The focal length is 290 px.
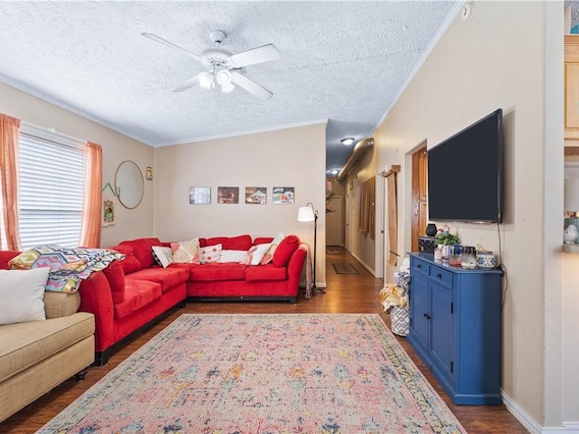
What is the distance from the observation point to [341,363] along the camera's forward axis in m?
2.40

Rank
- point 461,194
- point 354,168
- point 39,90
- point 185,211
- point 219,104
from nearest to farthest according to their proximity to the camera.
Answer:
point 461,194 → point 39,90 → point 219,104 → point 185,211 → point 354,168

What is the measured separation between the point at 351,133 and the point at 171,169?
3660 mm

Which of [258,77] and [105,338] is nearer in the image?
[105,338]

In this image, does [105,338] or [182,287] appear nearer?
[105,338]

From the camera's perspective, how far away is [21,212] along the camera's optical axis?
285 cm

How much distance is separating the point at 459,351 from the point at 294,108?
3.59 metres

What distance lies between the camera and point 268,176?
507 cm

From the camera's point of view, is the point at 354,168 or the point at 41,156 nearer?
the point at 41,156

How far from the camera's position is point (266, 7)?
211 centimetres

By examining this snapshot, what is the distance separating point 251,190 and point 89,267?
3.07 metres

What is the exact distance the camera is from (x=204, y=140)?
204 inches

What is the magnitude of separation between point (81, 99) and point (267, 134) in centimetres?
273

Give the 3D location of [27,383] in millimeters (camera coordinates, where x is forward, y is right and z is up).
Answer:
(1690, -1574, -998)

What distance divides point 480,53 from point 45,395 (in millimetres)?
3976

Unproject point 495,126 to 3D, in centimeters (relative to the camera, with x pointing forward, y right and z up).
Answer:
(189, 134, 59)

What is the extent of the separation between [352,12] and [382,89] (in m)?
1.80

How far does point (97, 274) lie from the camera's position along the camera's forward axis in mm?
2344

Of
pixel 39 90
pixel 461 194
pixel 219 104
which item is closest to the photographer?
pixel 461 194

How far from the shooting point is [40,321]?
1.99 metres

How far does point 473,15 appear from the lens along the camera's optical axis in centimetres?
222

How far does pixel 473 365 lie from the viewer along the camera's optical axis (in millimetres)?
1904

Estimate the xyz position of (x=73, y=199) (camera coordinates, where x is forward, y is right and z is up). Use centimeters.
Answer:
(348, -266, 22)
